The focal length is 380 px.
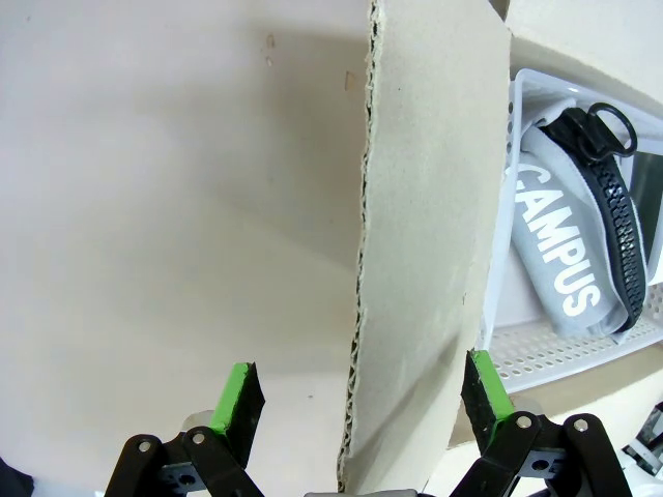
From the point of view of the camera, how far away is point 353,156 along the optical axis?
27.3cm

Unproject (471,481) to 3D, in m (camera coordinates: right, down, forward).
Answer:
(0.037, 0.056, 0.076)

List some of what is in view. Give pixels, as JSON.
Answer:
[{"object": "tray", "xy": [559, 347]}]

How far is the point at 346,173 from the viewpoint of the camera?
27.4cm

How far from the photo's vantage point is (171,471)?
0.280 feet

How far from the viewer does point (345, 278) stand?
11.58 inches

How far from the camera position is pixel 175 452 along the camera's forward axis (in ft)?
0.294

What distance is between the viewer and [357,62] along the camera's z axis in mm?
256

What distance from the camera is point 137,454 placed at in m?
0.084

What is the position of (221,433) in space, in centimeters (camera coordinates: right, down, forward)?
(-2.9, 5.1, 9.8)

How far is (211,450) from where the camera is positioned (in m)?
0.087
